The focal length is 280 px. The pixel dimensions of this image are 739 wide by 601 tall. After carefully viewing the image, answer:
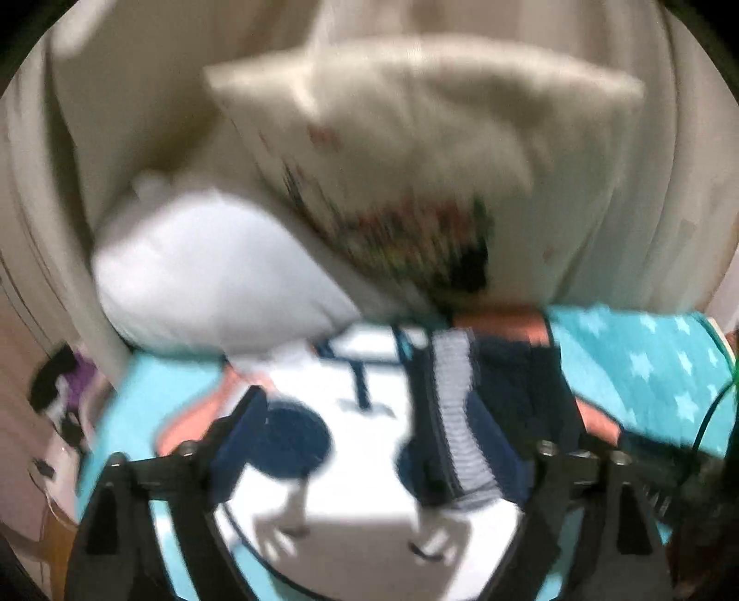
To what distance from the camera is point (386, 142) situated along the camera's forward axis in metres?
0.18

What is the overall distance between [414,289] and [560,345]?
0.20 metres

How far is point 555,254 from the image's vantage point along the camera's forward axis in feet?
0.79

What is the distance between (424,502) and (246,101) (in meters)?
0.36

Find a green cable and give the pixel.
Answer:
(701,432)

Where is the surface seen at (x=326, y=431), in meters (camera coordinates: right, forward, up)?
(-0.039, 0.255, -0.117)

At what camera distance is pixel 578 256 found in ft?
0.98

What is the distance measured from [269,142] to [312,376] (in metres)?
0.24

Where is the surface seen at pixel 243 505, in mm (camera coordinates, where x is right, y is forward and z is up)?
(-111, 194, -176)

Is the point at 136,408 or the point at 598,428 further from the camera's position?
the point at 136,408

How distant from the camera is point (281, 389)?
0.964 ft

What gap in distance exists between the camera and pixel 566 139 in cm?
14.2

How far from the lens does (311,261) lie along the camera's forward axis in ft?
0.91

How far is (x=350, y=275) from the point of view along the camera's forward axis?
307mm

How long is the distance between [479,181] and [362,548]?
0.30m

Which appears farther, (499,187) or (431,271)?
(431,271)

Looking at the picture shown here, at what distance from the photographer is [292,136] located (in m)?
0.19

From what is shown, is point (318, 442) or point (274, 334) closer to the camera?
point (318, 442)
